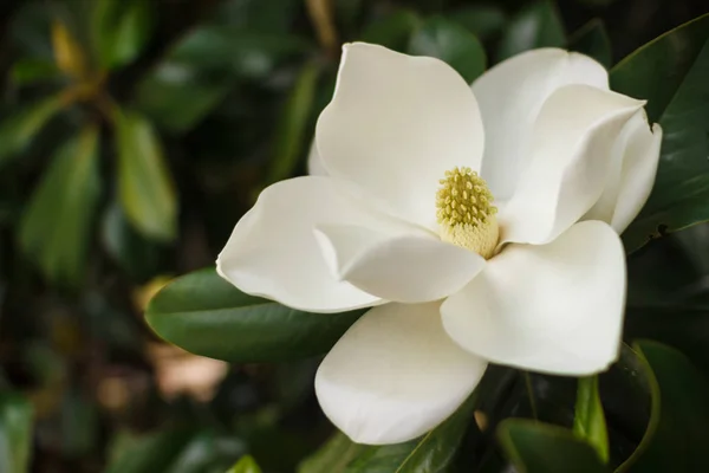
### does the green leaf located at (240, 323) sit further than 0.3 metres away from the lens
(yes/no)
Yes.

